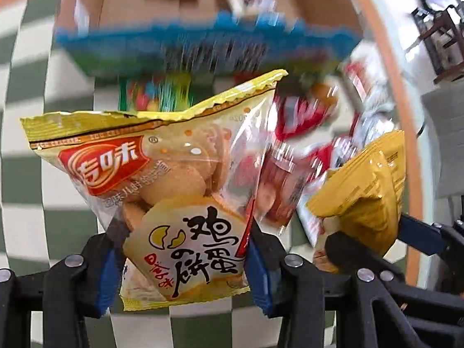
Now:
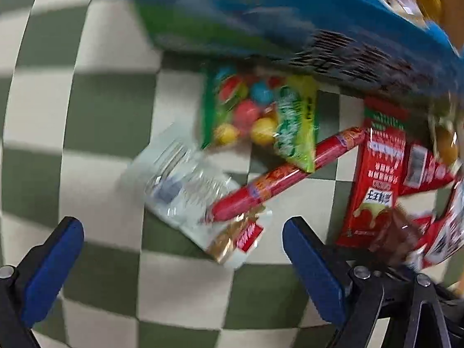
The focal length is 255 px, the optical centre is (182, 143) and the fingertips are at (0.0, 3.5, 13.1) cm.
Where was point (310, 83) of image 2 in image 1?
[184, 77]
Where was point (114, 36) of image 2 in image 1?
[66, 74]
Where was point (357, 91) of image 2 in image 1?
[226, 73]
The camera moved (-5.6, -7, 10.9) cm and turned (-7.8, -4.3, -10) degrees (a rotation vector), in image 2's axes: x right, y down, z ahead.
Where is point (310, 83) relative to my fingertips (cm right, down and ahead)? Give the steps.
Same point in image 1: (184, 77)
Lens distortion: too large to triangulate
Depth: about 18.1 cm
Right of the camera: about 10.3 cm
Down from the camera: about -4.8 cm
From the fingertips = (right, down, depth) - fingertips = (10.3, -4.8, 18.1) - (0.0, 3.5, 13.1) = (10.3, -8.3, 5.0) cm
Is that point where the fingertips would close? no
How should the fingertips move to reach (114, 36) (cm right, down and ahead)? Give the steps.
Same point in image 1: (66, 74)
Lens distortion: too large to triangulate
Depth: about 20.8 cm
Right of the camera: about -6.1 cm
Down from the camera: about -9.6 cm
From the fingertips = (right, down, depth) - fingertips = (-6.1, -9.6, 20.8) - (0.0, 3.5, 13.1) = (-6.1, -13.1, 7.7) cm
Is that point where the fingertips would close? no
